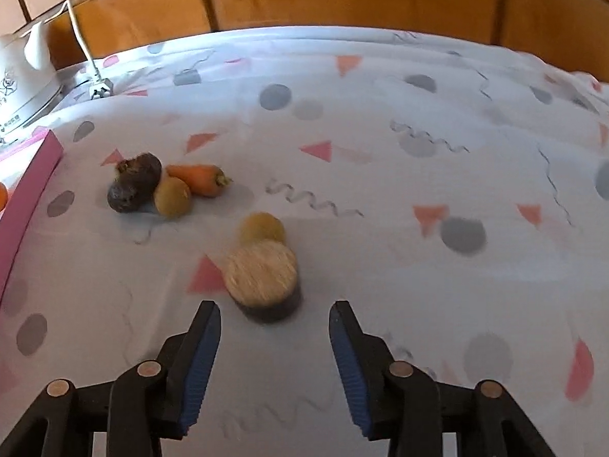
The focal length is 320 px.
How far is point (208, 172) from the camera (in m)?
0.202
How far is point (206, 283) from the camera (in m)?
0.168
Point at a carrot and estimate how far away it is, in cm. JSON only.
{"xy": [205, 180], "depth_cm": 20.0}
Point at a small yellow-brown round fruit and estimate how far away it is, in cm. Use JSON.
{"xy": [171, 198], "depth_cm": 19.0}
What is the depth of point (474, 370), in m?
0.117
